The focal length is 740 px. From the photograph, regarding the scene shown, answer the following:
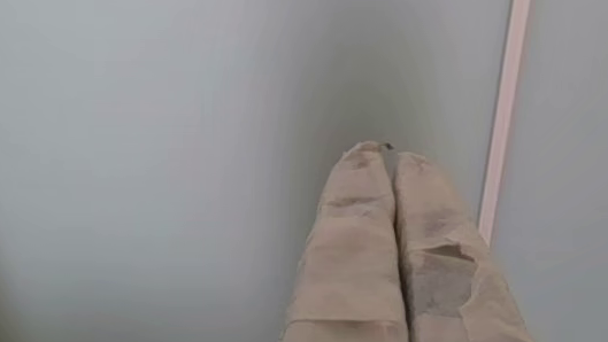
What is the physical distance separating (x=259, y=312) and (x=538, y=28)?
1.196ft

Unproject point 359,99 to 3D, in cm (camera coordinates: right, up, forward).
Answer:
(4.6, 5.8, 61.2)

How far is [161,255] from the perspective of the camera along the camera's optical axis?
684 millimetres

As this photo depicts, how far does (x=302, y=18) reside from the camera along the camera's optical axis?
1.897ft

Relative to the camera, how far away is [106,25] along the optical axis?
581 millimetres

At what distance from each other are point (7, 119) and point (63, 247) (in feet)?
0.423

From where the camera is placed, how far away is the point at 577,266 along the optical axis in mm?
703

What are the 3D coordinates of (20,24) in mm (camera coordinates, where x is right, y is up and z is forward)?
(-217, 111, 579)

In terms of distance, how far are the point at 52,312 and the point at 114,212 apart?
0.135 meters

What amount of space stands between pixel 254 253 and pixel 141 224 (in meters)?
0.105

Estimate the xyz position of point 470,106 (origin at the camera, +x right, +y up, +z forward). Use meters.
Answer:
(0.138, 0.053, 0.617)

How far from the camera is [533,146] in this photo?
637 mm

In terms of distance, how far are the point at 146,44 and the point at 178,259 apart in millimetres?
207

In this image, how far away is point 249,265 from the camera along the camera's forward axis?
0.691 meters

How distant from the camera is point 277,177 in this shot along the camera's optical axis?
25.44 inches

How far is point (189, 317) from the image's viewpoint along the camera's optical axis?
0.722 meters

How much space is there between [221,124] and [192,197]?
0.076 meters

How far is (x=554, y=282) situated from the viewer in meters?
0.712
